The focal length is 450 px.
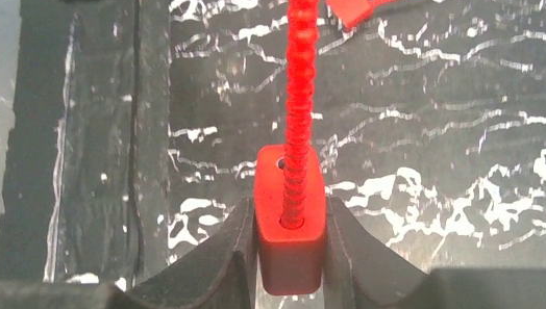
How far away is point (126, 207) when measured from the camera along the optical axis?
40.4cm

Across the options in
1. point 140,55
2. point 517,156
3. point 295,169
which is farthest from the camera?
point 140,55

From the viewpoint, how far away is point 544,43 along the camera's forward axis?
38.3 cm

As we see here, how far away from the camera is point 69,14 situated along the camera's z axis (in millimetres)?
467

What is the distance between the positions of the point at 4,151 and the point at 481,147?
1.408ft

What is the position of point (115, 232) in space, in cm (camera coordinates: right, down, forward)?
(-13.6, 6.7, 39.9)

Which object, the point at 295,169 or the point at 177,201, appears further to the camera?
the point at 177,201

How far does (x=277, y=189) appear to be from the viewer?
0.405 ft

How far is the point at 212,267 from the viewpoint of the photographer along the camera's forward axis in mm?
91

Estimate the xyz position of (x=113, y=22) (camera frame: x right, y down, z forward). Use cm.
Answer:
(-16.0, -13.3, 46.0)

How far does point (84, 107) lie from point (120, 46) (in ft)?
0.23

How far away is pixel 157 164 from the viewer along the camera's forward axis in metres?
0.41

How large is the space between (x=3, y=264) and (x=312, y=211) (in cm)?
38.2

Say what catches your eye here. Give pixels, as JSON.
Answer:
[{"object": "beaded strap", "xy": [302, 50]}]

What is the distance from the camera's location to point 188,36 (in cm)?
43.9

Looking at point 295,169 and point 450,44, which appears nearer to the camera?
point 295,169

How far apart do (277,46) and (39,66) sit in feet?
0.78

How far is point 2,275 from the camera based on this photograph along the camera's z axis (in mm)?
400
